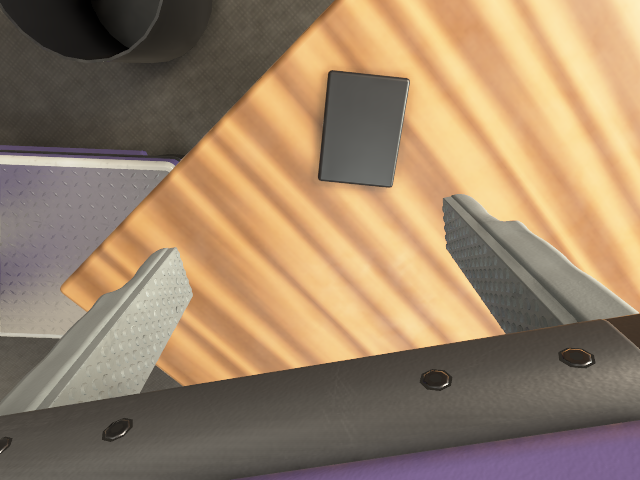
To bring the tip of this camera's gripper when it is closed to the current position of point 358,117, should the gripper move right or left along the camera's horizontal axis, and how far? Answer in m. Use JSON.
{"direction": "right", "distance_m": 0.041}

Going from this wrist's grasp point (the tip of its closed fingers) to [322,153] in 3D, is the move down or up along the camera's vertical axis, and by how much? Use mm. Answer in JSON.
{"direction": "up", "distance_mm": 92}

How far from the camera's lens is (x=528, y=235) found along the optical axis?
13.0cm

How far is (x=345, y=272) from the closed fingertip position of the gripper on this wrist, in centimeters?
32.9

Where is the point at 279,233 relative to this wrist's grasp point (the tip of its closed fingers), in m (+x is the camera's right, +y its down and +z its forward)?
(-0.042, -0.011, 0.308)

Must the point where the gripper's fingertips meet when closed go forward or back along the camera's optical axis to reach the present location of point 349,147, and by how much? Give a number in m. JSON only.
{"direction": "forward", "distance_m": 0.262}

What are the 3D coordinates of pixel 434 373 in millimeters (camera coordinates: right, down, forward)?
(17, 20, 67)

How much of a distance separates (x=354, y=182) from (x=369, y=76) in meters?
0.105

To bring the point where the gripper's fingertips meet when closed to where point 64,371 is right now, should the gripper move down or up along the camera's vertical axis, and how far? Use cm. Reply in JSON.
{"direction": "down", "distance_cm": 2.9}

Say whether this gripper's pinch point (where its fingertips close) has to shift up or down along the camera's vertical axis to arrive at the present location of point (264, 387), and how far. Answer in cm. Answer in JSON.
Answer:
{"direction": "down", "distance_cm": 2.1}

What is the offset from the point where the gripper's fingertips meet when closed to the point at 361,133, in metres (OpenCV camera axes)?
(0.045, -0.110, 0.256)

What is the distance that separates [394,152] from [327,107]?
0.267ft

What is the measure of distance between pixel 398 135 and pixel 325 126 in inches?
2.91

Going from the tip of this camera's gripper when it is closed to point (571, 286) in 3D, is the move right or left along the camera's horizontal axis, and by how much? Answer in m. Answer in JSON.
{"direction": "right", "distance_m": 0.061}

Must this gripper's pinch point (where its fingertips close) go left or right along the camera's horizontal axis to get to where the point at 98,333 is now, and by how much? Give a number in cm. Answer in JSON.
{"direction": "left", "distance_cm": 6.0}

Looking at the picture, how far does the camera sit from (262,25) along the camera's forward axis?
43.06 inches

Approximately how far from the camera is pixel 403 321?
535 mm

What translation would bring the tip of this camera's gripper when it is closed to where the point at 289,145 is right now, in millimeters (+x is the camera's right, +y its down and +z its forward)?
(-28, -101, 270)

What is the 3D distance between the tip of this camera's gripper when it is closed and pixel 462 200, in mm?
63

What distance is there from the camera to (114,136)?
1.204m
